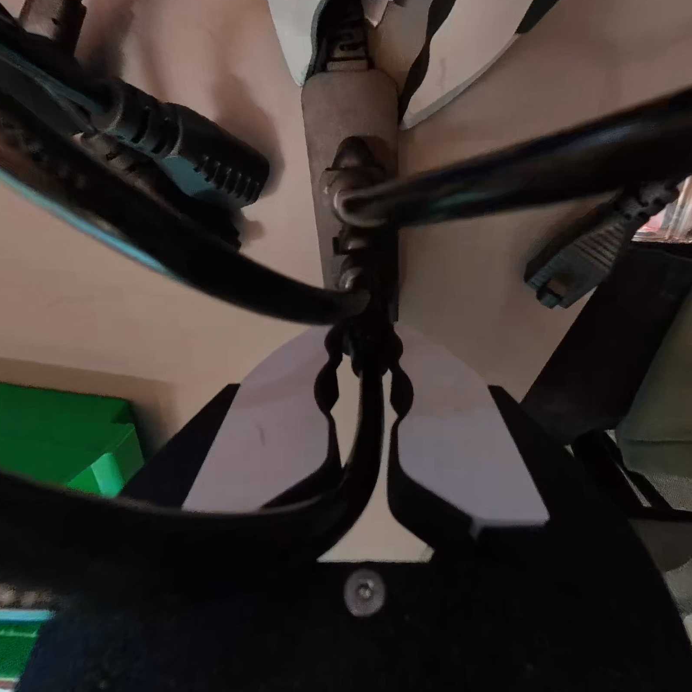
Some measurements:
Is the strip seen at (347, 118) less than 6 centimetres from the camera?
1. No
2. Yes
1. No

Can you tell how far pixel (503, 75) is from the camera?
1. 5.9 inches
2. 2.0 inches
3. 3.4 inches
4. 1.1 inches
1. 5.9 inches

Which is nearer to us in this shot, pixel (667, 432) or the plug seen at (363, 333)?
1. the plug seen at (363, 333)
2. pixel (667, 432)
1. the plug seen at (363, 333)

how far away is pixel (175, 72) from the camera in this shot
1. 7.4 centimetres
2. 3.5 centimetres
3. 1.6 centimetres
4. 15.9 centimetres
4. 15.9 centimetres

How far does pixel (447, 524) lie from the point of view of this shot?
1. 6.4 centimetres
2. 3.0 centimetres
1. 6.4 centimetres

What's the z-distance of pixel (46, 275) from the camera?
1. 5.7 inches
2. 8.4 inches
2. 8.4 inches

